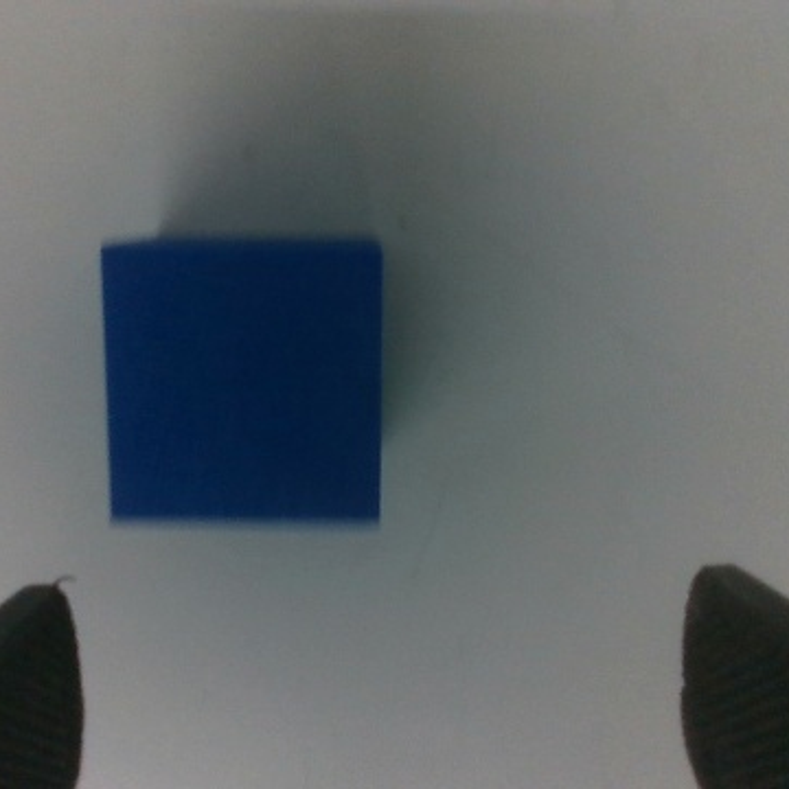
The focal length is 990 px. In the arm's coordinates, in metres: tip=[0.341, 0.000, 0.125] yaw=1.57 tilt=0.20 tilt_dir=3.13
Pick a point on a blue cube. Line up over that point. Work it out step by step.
Blue cube: at (242, 382)
Where the gripper would land: (376, 493)
Offset right in the picture ~ -0.023 m
Offset up in the picture ~ 0.022 m
Picture right, in the arm's axes = (cos(yaw), sin(yaw)) = (cos(1.57), sin(1.57)) = (0.001, 1.000)
Picture up, in the arm's axes = (-sin(yaw), cos(yaw)) = (-1.000, 0.001)
Move = offset right * picture right + offset up * picture up = -0.023 * (0.001, 1.000) + 0.022 * (-1.000, 0.001) = (-0.022, -0.023) m
Goal = tip + move = (0.341, 0.000) + (-0.022, -0.023) = (0.319, -0.023) m
Distance to move = sqrt((-0.022)**2 + (-0.023)**2) = 0.032 m
Lined up before moving (within 0.02 m)? 0.032 >= 0.02, so no
